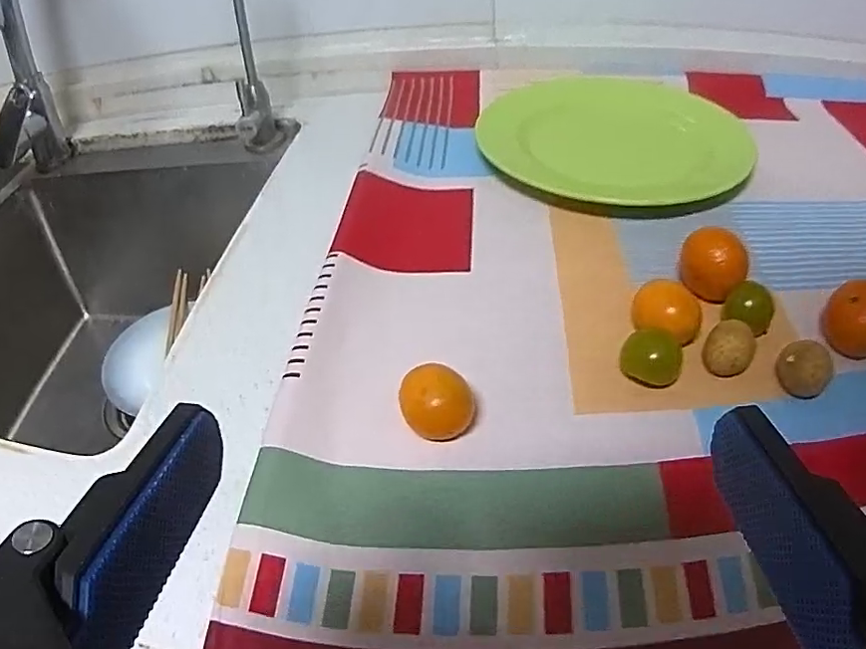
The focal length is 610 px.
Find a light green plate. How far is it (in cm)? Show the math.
Pixel: (631, 143)
Endpoints: (475, 128), (757, 156)
Size in the image = √((757 − 475)² + (156 − 128)²) = 283 px
Real size ≈ 21.6 cm
Distance from the camera = focal length × real size / size in the image = 610 × 21.6 / 283 = 46.6 cm
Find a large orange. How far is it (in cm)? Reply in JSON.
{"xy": [714, 260], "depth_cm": 30.1}
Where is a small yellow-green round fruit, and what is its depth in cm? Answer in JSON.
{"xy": [730, 345], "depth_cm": 26.4}
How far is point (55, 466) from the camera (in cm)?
23.6
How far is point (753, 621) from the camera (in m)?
0.17
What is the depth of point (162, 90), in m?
0.60
